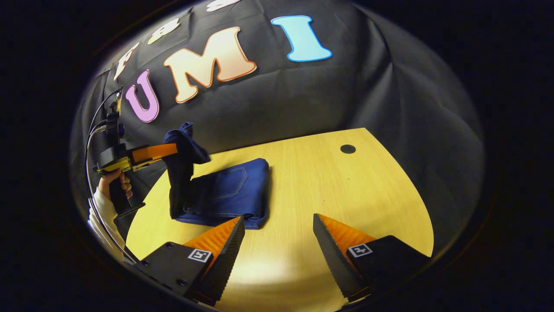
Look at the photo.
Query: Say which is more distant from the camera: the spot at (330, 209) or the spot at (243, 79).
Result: The spot at (243, 79).
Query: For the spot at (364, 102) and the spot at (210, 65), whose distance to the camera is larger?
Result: The spot at (364, 102).
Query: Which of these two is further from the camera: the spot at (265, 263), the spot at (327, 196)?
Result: The spot at (327, 196).
